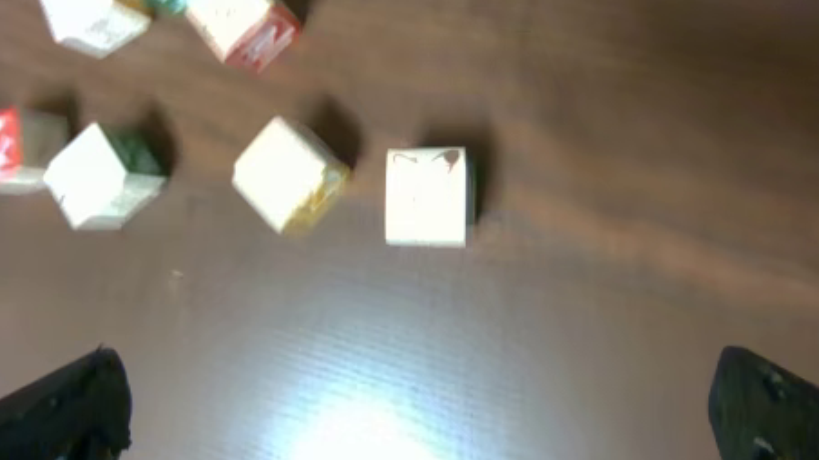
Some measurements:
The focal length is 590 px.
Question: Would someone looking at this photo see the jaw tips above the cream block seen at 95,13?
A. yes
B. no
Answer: B. no

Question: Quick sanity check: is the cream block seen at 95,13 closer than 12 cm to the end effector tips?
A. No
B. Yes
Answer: A. No

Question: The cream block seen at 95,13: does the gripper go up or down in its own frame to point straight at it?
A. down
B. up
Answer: B. up

